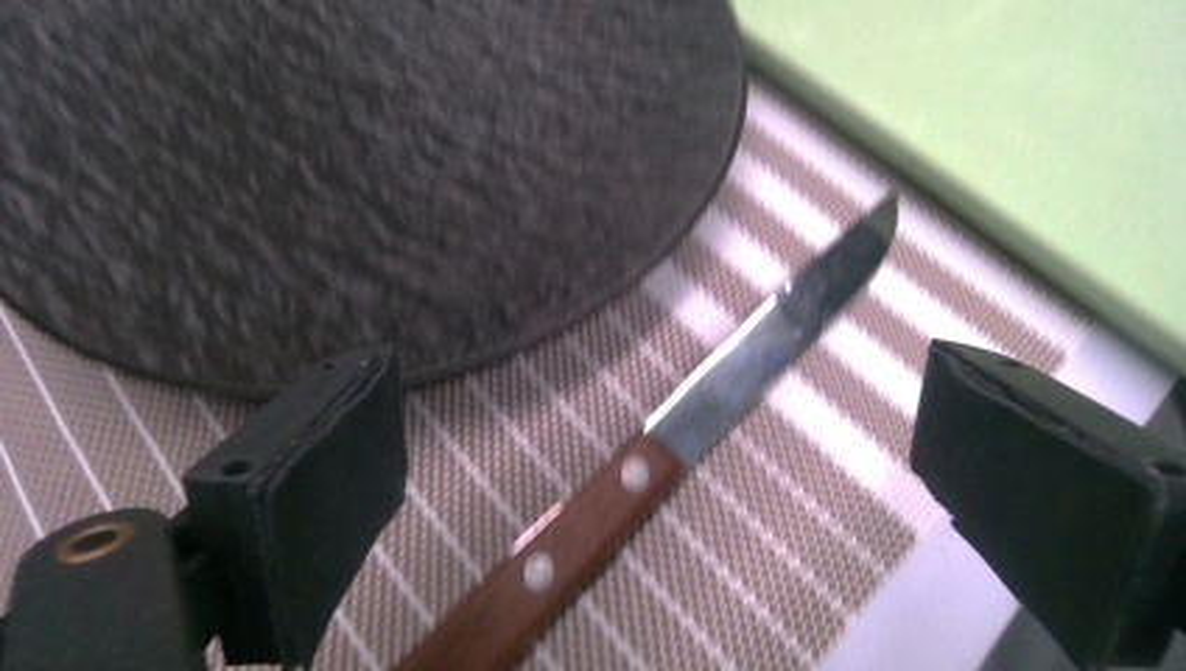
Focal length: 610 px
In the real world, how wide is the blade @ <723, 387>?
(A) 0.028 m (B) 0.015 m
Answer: B
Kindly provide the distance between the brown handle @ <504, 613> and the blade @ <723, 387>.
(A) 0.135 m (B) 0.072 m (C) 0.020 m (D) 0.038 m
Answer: B
